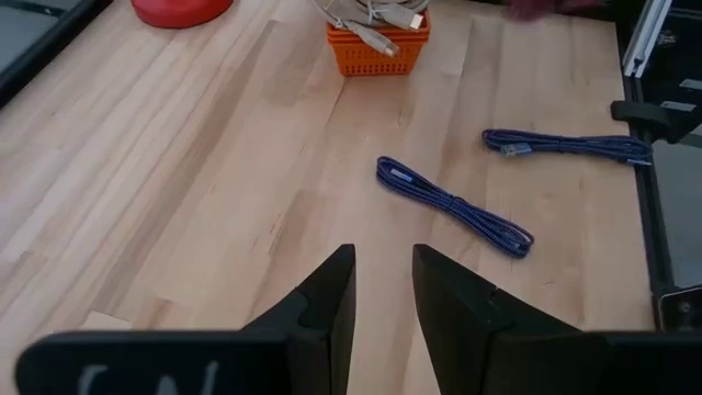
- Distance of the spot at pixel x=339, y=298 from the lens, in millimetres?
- Close to 71 millimetres.
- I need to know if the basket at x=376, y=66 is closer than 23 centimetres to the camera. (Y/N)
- N.
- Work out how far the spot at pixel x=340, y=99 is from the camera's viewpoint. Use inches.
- It's roughly 16.8 inches from the lens.
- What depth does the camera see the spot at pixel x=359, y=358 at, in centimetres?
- Somewhere near 28.7 centimetres.
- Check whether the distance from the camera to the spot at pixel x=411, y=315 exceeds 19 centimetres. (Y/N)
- Y.
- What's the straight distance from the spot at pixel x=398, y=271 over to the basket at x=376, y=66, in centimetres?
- 25.1 centimetres or so.
